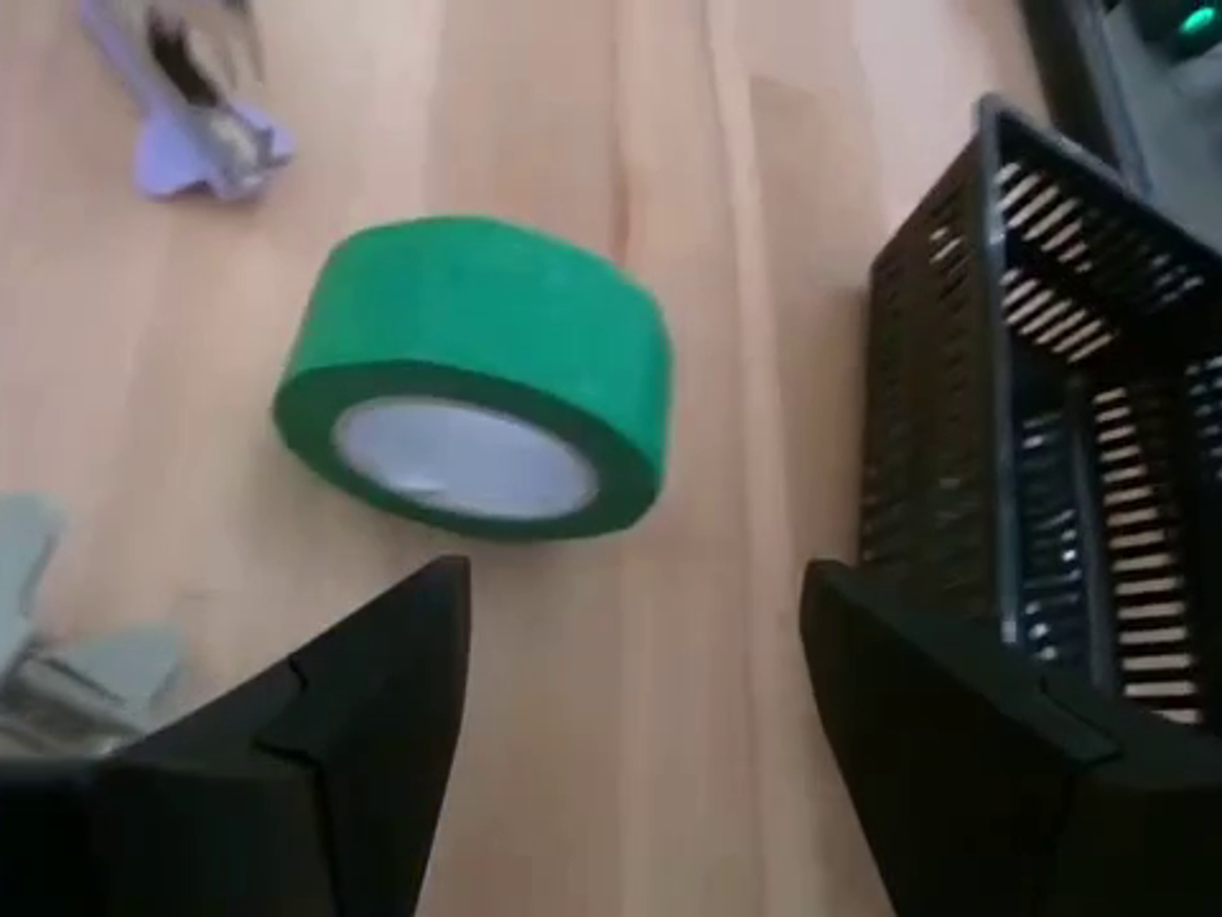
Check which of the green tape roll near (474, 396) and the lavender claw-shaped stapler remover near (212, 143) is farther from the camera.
The lavender claw-shaped stapler remover is further.

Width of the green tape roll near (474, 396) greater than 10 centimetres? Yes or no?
No

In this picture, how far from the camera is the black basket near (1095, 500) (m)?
The black basket near (1095, 500) sits about 0.24 metres away.

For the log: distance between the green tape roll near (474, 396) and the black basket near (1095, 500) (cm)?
I get 21 centimetres.

